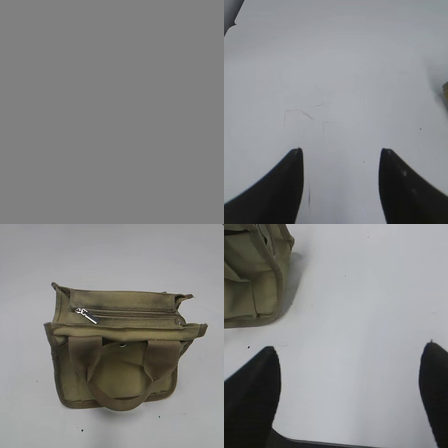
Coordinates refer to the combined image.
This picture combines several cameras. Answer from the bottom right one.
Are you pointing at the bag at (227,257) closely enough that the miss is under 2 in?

nope

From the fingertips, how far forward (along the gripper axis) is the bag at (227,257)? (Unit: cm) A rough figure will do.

Roughly 21 cm ahead of the tips.

